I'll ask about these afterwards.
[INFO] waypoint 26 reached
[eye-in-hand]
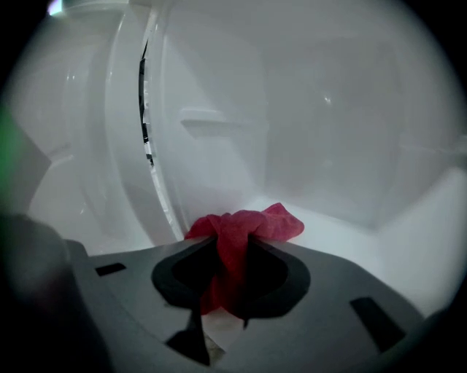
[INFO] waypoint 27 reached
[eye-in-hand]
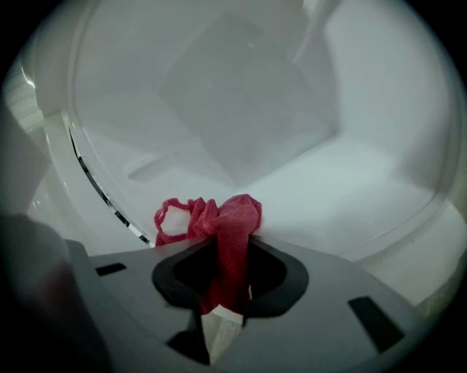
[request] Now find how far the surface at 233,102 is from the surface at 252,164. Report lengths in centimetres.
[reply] approx. 10.9 centimeters
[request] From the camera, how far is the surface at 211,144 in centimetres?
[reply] approx. 19.8 centimeters
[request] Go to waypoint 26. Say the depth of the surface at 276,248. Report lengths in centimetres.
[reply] approx. 7.0 centimeters
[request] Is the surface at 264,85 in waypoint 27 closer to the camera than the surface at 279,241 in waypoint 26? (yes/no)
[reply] no
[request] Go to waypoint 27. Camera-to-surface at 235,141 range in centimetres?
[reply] approx. 18.3 centimeters
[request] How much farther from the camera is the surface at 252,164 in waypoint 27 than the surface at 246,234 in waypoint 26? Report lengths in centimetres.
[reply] 10.4 centimeters
